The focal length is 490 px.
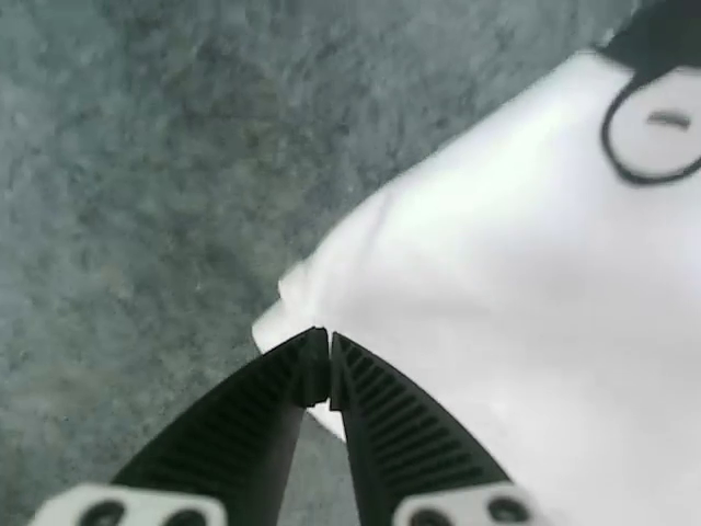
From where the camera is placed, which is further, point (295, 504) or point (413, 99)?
point (295, 504)

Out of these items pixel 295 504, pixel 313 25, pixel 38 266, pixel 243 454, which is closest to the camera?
pixel 243 454

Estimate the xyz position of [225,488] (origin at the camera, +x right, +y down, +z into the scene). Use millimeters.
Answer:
(-22, 36, 80)

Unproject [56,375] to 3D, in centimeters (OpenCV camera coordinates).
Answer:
(-9.8, 3.6, 15.9)

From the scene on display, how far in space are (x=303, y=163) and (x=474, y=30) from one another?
5.4cm

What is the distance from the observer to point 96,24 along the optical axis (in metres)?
0.121

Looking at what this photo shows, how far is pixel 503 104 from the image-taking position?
128 millimetres

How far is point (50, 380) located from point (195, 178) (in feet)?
0.280

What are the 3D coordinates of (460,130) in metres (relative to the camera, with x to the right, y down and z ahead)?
(0.026, -0.035, 0.131)

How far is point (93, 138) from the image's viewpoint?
0.431 ft

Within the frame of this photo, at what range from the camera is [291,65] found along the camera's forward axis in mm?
124

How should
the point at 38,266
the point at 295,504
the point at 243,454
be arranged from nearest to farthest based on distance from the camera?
the point at 243,454 < the point at 38,266 < the point at 295,504

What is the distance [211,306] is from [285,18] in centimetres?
8.3

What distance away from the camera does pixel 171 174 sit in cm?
13.5

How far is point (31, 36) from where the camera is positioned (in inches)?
4.80

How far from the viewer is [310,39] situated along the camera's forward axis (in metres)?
0.122

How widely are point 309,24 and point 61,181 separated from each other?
3.12 inches

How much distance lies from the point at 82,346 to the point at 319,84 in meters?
0.109

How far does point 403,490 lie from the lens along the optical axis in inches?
3.18

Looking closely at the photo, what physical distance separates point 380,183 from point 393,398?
2.35 inches

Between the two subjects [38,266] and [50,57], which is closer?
[50,57]

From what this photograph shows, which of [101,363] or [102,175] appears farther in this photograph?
[101,363]

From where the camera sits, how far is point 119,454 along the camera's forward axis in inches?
6.75
